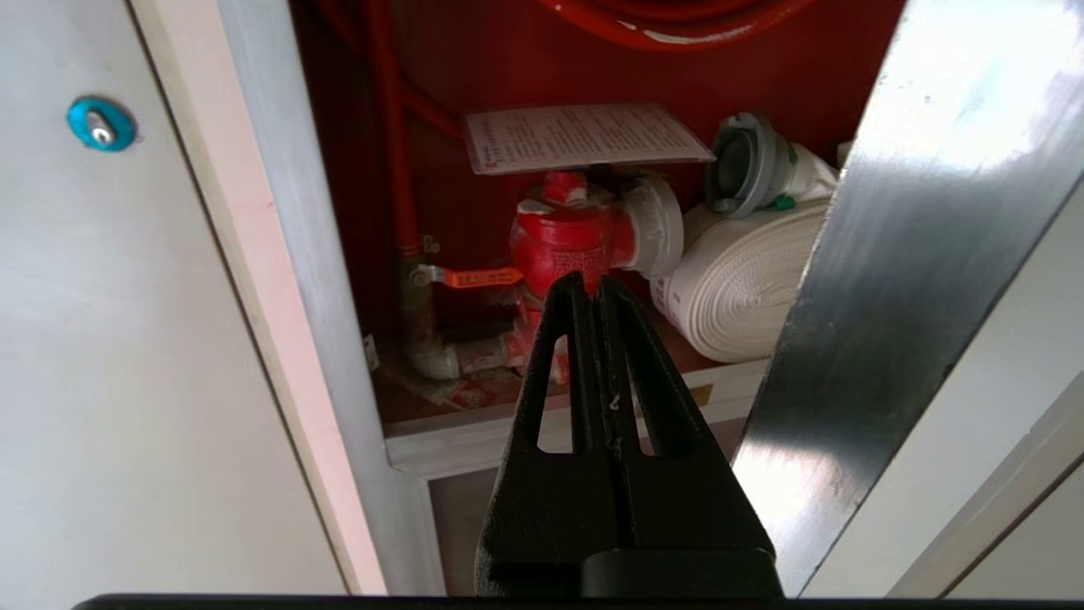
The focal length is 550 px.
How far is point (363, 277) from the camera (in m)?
0.616
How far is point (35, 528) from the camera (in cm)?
78.1
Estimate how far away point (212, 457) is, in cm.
79.3
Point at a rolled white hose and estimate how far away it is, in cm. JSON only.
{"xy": [744, 289], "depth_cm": 62.4}
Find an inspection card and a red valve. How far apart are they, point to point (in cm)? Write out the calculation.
Inspection card: pixel (585, 135), depth ~ 48.8 cm
Red valve: pixel (562, 241), depth ~ 52.6 cm
Offset in the image plane ~ 9.2 cm
Depth offset = 52.6 - 48.8 = 3.8 cm
Straight-line distance = sqrt(offset in the image plane**2 + depth offset**2) = sqrt(9.2**2 + 3.8**2) = 10.0 cm
